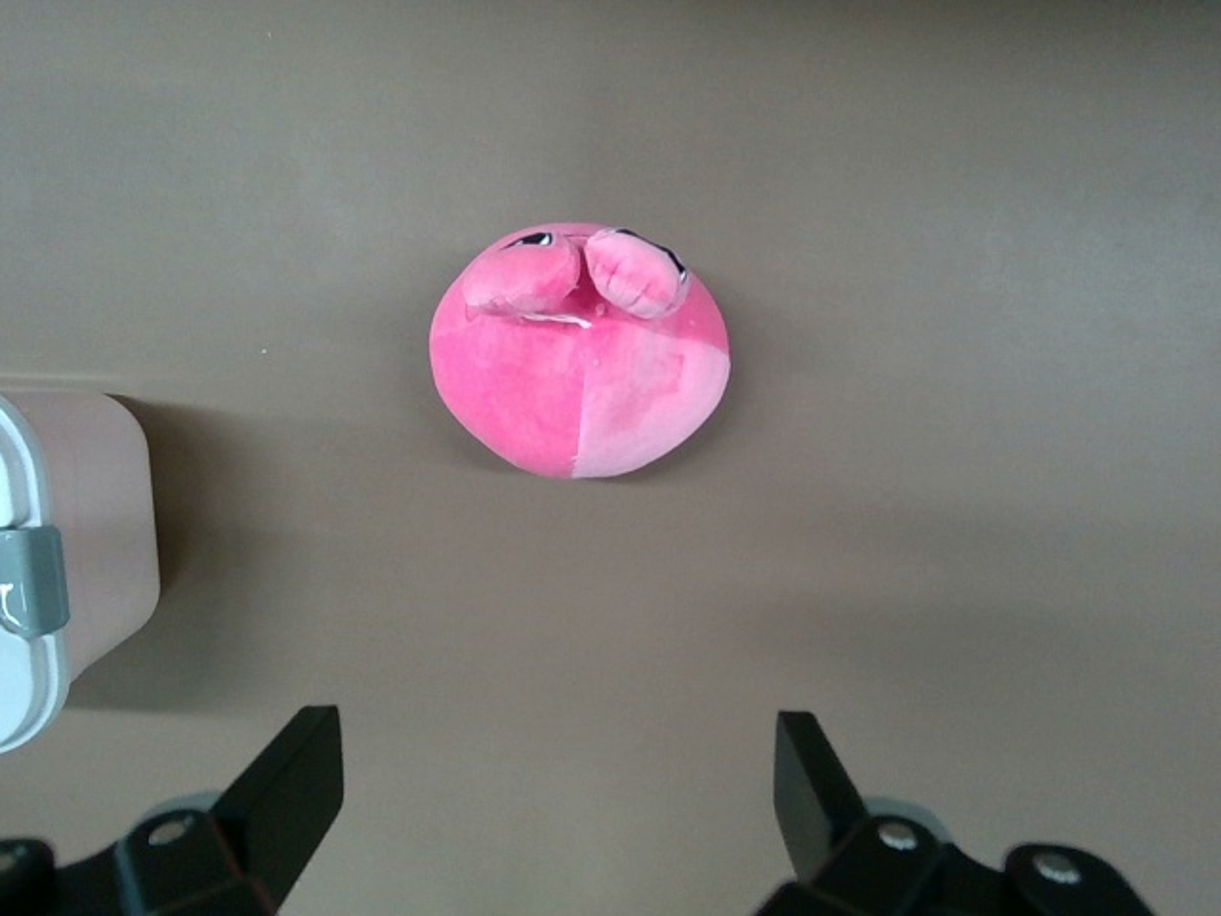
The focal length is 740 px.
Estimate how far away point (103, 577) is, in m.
0.49
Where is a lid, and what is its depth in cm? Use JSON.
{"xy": [35, 676], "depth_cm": 43.9}
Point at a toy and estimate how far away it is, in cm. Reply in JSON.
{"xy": [579, 348], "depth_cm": 40.2}
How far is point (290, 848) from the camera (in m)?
0.13
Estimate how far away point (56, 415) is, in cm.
46.8
